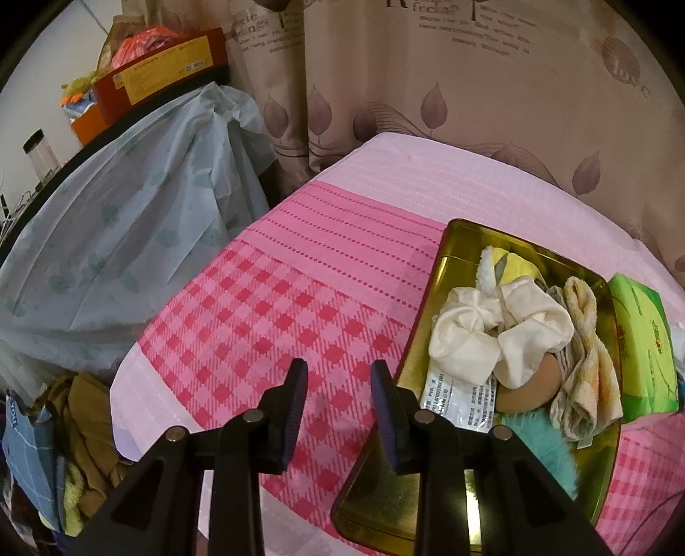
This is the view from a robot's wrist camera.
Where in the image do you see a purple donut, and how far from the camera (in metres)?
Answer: I'd need a view that shows the purple donut, and this one doesn't.
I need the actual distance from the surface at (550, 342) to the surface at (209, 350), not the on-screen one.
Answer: About 0.251 m apart.
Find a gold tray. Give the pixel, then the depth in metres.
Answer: (454, 244), 0.215 m
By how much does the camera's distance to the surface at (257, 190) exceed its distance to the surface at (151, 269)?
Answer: About 0.189 m.
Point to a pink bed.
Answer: (274, 308)
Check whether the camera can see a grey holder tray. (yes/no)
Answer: No
